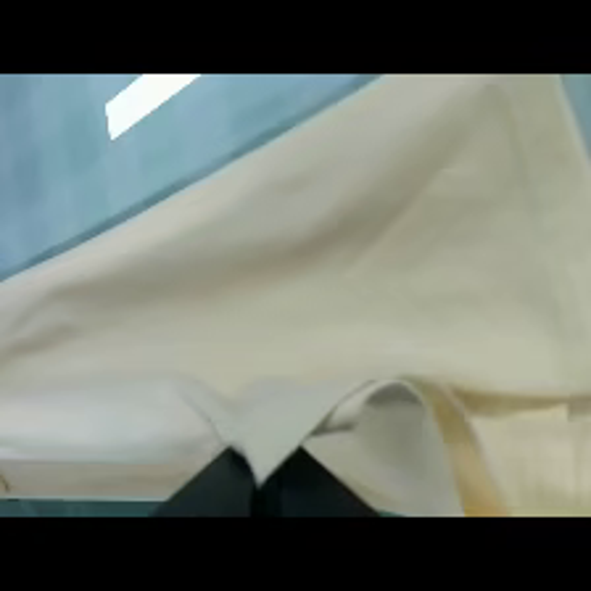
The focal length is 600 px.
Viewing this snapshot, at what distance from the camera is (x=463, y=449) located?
25.3 cm

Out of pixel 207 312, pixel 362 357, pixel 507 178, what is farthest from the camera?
pixel 207 312

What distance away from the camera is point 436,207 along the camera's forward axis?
9.97 inches

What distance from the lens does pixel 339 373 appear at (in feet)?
0.960

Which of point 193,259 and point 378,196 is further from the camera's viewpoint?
point 193,259

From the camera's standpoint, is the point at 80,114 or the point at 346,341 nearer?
the point at 346,341

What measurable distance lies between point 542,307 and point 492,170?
0.185 feet

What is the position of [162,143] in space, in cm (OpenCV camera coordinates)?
(-5.6, -11.1, 36.0)

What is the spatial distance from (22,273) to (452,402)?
0.358 m

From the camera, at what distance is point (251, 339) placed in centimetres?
32.7

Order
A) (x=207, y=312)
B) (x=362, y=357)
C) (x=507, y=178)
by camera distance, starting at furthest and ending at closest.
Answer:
(x=207, y=312) → (x=362, y=357) → (x=507, y=178)

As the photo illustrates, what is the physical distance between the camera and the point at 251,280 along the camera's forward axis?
321 millimetres

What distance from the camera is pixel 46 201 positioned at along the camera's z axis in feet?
1.484

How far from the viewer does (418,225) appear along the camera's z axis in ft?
0.852

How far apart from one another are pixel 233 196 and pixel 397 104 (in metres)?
0.099

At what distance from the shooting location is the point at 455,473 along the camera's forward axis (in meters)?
0.255

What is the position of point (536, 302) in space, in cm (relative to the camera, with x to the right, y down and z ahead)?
(10.5, -1.1, 22.8)

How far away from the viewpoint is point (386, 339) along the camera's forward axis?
10.88 inches

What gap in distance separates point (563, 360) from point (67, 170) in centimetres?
34.6

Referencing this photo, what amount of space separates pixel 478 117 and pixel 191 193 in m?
0.164

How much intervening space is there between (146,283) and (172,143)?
84 millimetres

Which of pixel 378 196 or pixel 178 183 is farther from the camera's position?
pixel 178 183

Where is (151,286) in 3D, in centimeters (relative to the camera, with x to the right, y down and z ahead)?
(-6.4, -2.7, 36.9)
